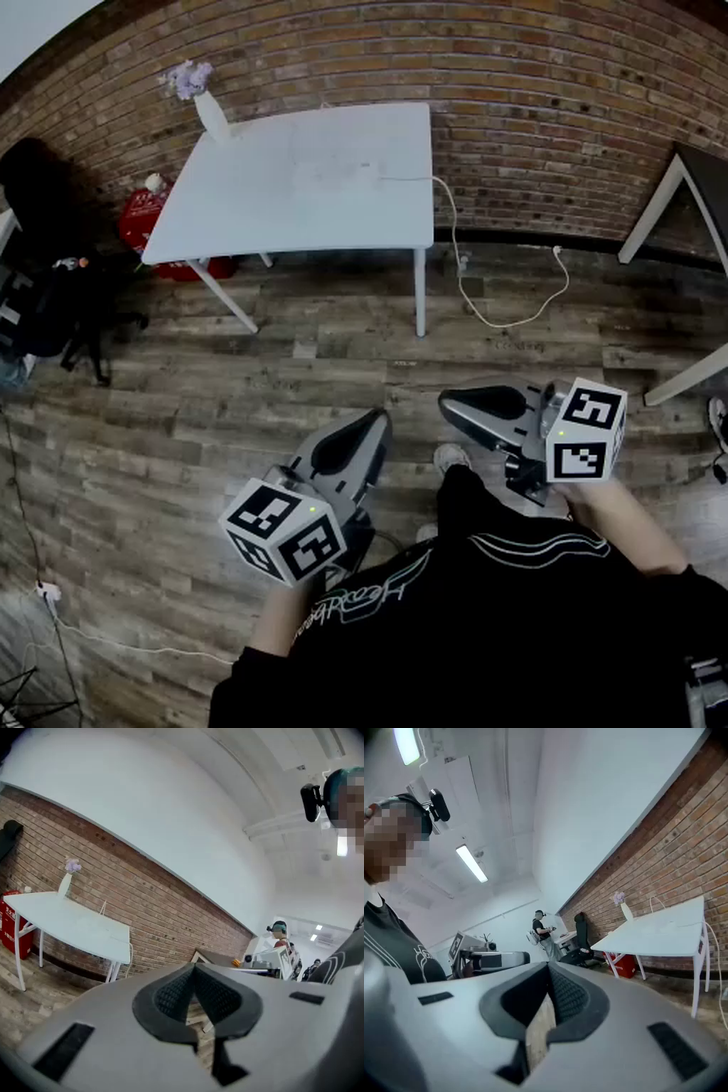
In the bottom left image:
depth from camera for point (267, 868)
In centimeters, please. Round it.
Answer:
190 cm
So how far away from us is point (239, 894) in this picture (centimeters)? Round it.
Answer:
153 cm
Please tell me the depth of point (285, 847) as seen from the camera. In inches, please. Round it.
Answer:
53 in
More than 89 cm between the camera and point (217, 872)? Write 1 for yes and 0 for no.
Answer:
1
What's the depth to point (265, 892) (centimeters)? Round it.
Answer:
197 cm
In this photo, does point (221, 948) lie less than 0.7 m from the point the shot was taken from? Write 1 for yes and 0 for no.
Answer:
0
